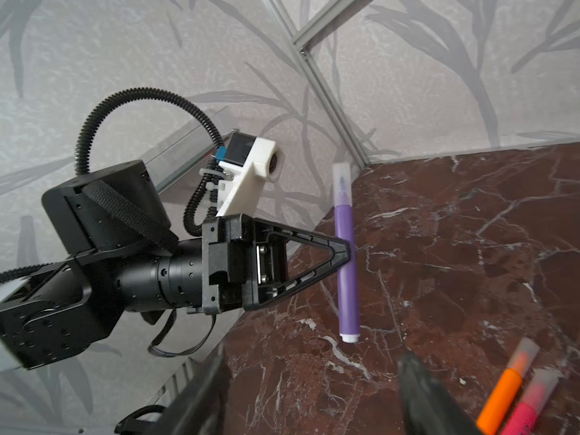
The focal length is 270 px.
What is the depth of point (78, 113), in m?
0.53
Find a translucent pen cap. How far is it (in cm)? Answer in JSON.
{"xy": [341, 181], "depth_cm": 23.0}
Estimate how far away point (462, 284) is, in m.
0.38
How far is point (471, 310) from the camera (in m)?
0.35
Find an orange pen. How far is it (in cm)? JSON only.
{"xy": [510, 380], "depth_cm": 26.8}
